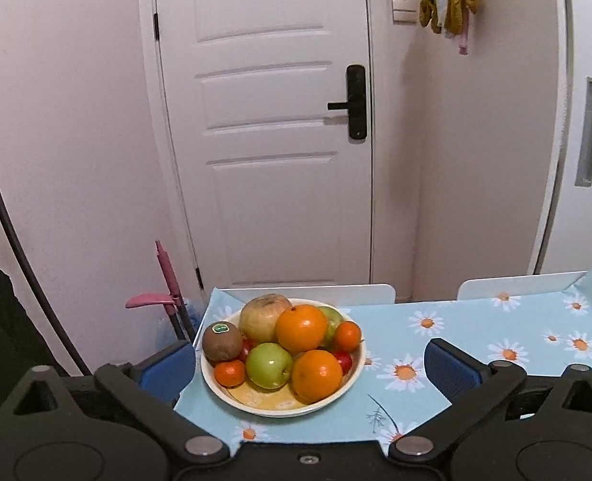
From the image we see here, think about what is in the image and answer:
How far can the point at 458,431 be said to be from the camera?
0.060 m

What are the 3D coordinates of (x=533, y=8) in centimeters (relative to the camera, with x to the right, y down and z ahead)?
(40.3, -41.4, 41.7)

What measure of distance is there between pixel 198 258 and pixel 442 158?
1072mm

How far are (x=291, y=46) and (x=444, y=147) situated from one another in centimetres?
62.6

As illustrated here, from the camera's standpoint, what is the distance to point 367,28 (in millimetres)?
1078

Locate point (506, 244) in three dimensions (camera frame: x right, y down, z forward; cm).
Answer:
(44.7, 0.3, 66.6)

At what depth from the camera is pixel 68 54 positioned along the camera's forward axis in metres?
0.707

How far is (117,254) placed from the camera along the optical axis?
102.5cm

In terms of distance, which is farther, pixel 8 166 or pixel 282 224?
pixel 282 224

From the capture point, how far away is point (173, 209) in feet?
4.673

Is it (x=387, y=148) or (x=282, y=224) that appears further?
(x=282, y=224)

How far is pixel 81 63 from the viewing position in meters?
0.772

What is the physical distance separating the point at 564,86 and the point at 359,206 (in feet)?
3.272

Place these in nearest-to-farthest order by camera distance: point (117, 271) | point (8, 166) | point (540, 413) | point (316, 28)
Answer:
point (540, 413), point (8, 166), point (117, 271), point (316, 28)

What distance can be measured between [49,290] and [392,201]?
120.6 cm

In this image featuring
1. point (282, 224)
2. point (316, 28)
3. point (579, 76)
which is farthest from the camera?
point (282, 224)

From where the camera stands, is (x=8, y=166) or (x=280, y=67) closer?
(x=8, y=166)

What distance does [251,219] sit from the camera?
1.439 meters

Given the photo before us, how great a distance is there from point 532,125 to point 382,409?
541 millimetres

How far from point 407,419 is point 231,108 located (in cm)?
118.6

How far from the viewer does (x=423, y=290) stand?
1359mm

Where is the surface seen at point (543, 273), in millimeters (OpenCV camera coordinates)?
(485, 57, 575)

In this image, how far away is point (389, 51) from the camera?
1.109m
